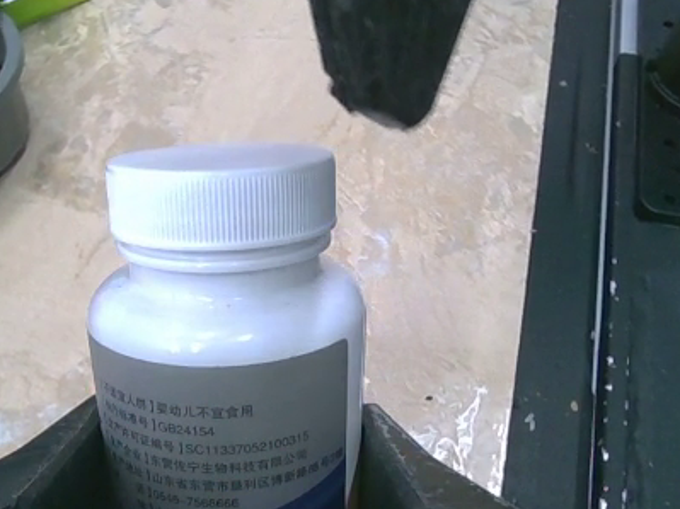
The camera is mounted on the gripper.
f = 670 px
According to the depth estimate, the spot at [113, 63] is 446 millimetres from the camera.
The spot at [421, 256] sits 365 millimetres from the camera.
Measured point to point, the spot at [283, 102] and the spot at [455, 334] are 187 millimetres apart.
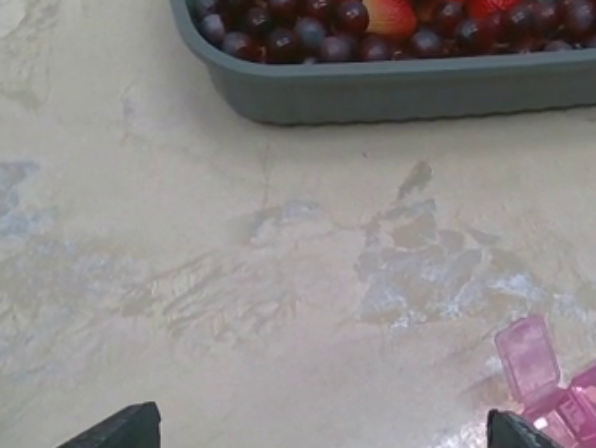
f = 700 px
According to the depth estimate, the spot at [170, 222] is 412 millimetres from the camera.
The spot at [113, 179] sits 430 millimetres from the camera.
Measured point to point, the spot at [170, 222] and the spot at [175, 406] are 112 millimetres apart.
